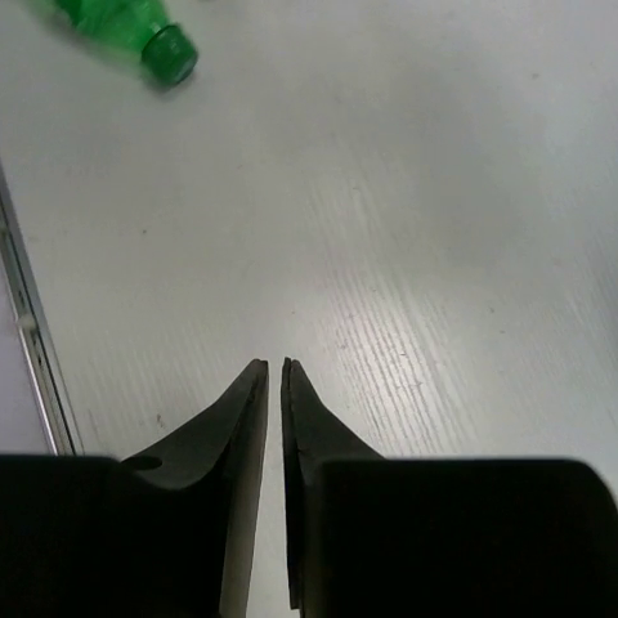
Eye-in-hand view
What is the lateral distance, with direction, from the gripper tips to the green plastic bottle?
8.8 cm left
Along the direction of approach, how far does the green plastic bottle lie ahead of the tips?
about 23.3 cm
